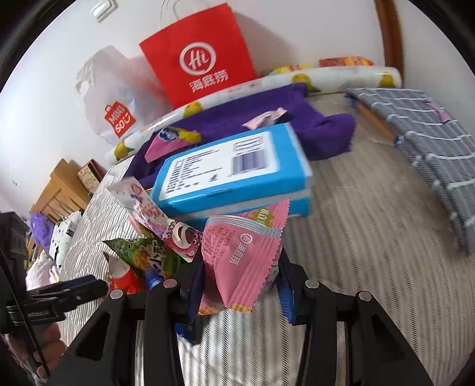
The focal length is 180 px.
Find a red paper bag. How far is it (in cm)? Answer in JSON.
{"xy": [198, 56], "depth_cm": 30.9}
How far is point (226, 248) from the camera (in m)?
0.088
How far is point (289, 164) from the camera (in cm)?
13.8
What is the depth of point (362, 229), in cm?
13.9
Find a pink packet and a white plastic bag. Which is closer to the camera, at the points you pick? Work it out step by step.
Pink packet: pixel (241, 246), depth ≈ 8.7 cm
White plastic bag: pixel (121, 99), depth ≈ 34.2 cm
Comparison: 8.7 < 34.2
Closer: pink packet
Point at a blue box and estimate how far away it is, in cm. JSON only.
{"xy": [248, 170], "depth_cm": 14.7}
